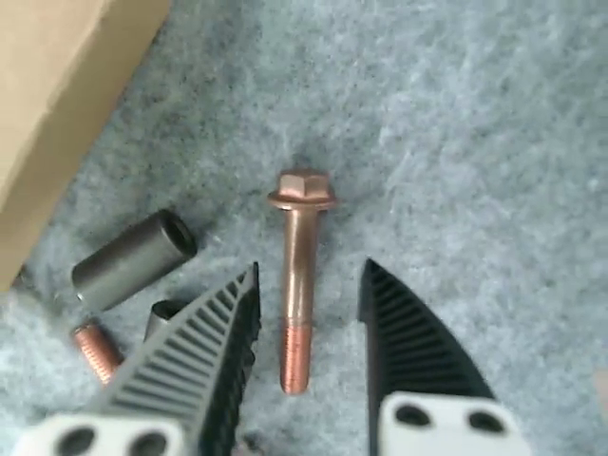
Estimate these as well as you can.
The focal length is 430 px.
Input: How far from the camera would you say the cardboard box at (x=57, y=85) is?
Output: about 3.7 in
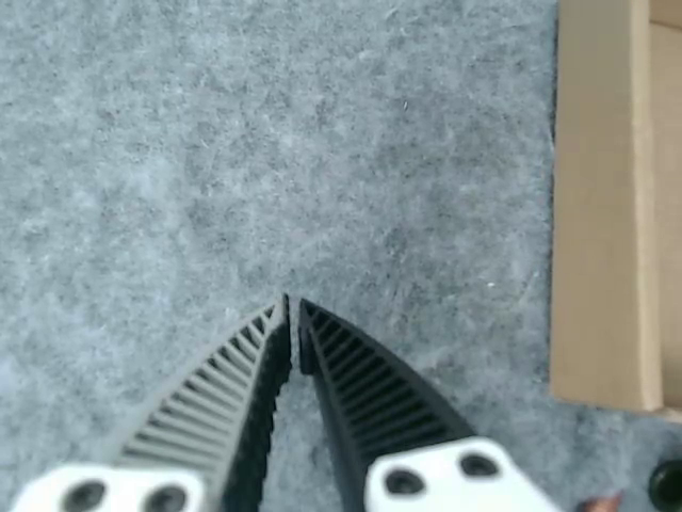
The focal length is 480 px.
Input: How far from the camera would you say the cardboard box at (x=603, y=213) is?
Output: about 5.5 in
